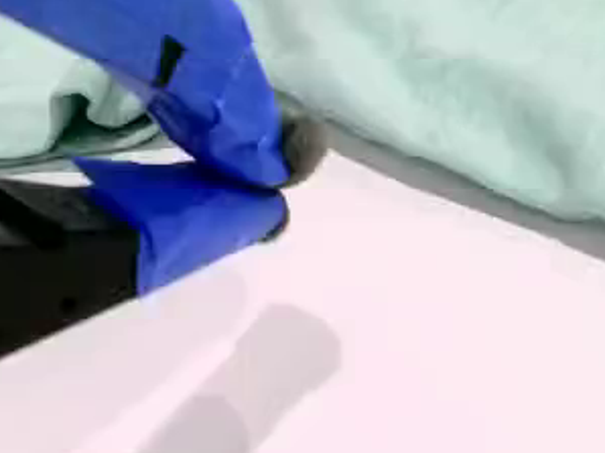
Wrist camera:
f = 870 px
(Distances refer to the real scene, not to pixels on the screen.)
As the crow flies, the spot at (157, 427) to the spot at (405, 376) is 1.6 inches.
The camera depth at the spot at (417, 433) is 4.9 inches.
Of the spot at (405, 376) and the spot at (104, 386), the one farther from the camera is the spot at (104, 386).
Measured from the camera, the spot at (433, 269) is 5.6 inches away.
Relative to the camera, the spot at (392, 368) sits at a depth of 5.2 inches.
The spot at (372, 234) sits 6.0 inches from the camera.
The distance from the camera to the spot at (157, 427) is 5.6 inches.
